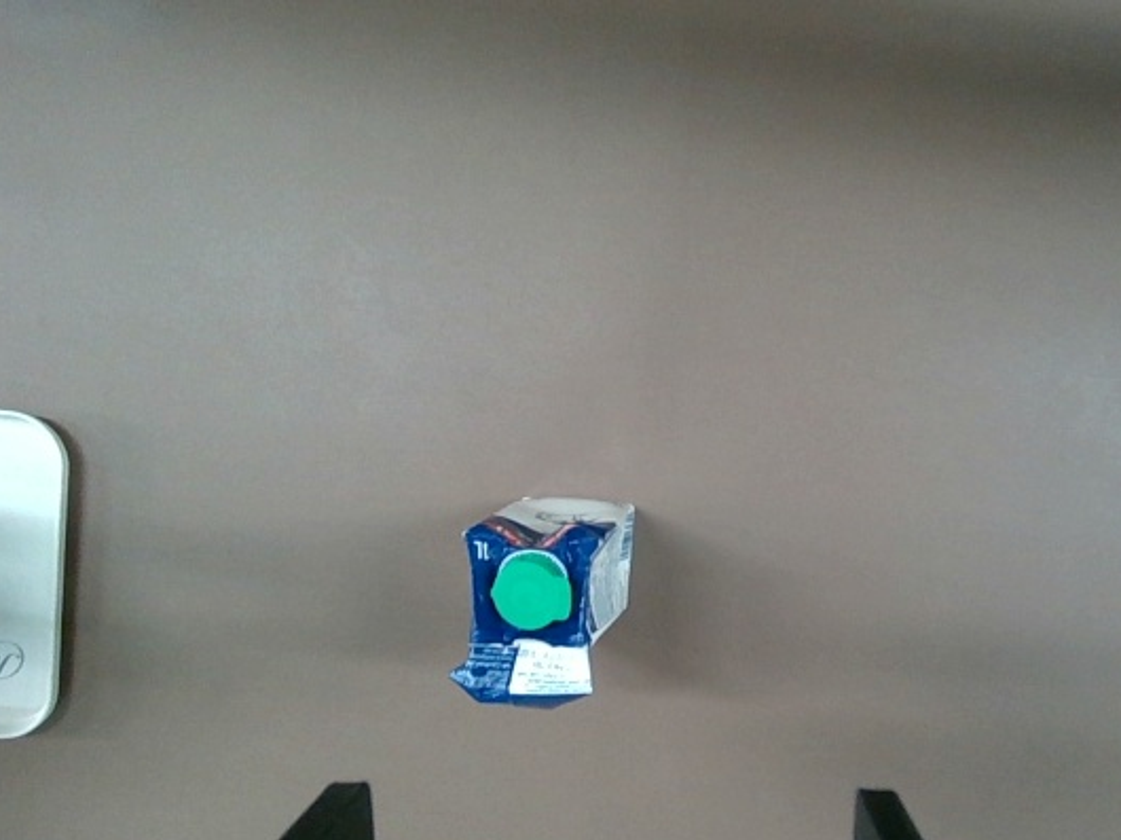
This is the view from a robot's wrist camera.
What's the grasp width for the green screw cap?
3.4 cm.
Find the depth of the green screw cap.
A: 34.4 cm B: 58.8 cm C: 20.1 cm
A
